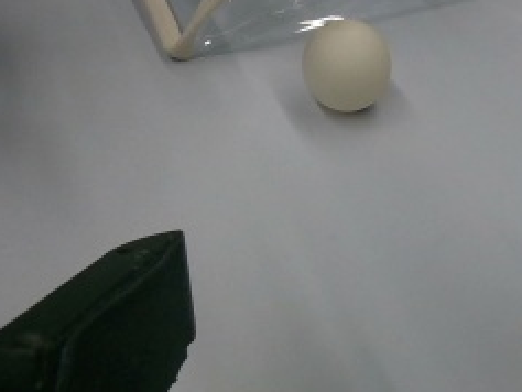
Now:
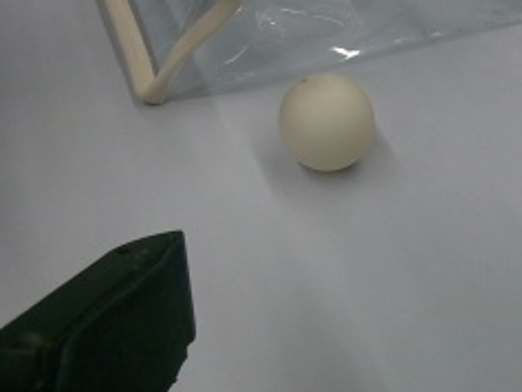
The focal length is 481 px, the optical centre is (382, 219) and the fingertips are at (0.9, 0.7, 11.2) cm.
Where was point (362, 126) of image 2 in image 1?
[379, 68]
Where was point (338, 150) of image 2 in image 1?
[356, 92]
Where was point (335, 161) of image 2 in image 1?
[354, 102]
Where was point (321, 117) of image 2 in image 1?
[343, 56]
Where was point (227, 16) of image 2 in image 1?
out of view
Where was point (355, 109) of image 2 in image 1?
[374, 50]
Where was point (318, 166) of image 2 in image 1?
[338, 106]
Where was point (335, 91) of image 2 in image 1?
[356, 32]
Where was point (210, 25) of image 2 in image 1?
out of view
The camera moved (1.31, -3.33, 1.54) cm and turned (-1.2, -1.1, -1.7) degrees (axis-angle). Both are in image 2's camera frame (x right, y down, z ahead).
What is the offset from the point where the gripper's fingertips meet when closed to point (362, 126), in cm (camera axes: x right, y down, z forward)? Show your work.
Same point in image 1: (379, 68)
Lens distortion: small
With the camera's turn undone = (379, 68) rotated by (1.2, 1.1, 1.7) degrees = (393, 57)
Disparity in y = 57 − 126 = -69 px
Pixels from centre = 57 − 219 = -162 px
Depth = (focal length × move down − pixels from centre × move ahead) ÷ disparity = (481 × (-3.33) − (-162) × 1.54) ÷ (-69) = (-1601.73 − (-249.48)) ÷ (-69) = -1352.25 ÷ (-69) = 19.6 cm
Right of the camera = (x − centre x) × depth ÷ focal length = (362 − 382) × 19.6 ÷ 481 = -0.8 cm
Down from the camera = (y − centre y) × depth ÷ focal length = (126 − 219) × 19.6 ÷ 481 = -3.8 cm
Offset = (right, down, depth) − fingertips = (-0.8, -3.8, 19.6) − (0.9, 0.7, 11.2) = (-1.7, -4.5, 8.4) cm
Between the fingers? no
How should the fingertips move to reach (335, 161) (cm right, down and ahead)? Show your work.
Same point in image 1: (354, 102)
Lens distortion: small
With the camera's turn undone = (354, 102) rotated by (1.2, 1.1, 1.7) degrees = (367, 91)
Disparity in y = 91 − 161 = -70 px
Pixels from centre = 91 − 219 = -128 px
Depth = (focal length × move down − pixels from centre × move ahead) ÷ disparity = (481 × (-3.33) − (-128) × 1.54) ÷ (-70) = (-1601.73 − (-197.12)) ÷ (-70) = -1404.61 ÷ (-70) = 20.1 cm
Right of the camera = (x − centre x) × depth ÷ focal length = (335 − 382) × 20.1 ÷ 481 = -2.0 cm
Down from the camera = (y − centre y) × depth ÷ focal length = (161 − 219) × 20.1 ÷ 481 = -2.4 cm
Offset = (right, down, depth) − fingertips = (-2.0, -2.4, 20.1) − (0.9, 0.7, 11.2) = (-2.9, -3.1, 8.9) cm
Between the fingers? no
